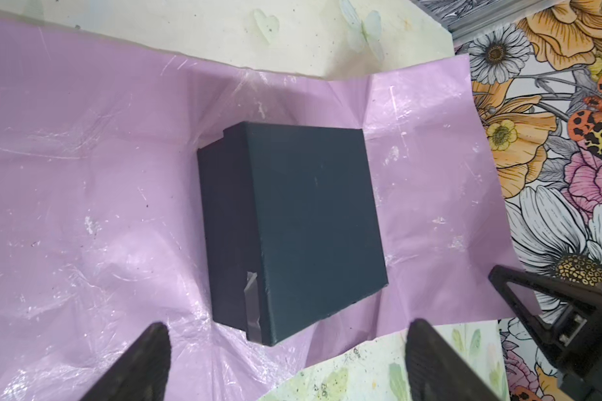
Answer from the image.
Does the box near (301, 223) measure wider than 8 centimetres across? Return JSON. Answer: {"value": true}
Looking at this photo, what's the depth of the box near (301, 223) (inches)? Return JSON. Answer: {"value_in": 9.0}
